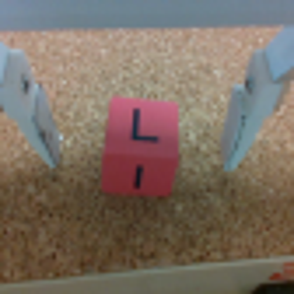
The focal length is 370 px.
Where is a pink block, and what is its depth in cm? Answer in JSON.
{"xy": [141, 152], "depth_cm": 16.4}
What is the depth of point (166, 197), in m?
0.191
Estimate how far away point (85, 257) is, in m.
0.169
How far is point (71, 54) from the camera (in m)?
0.252
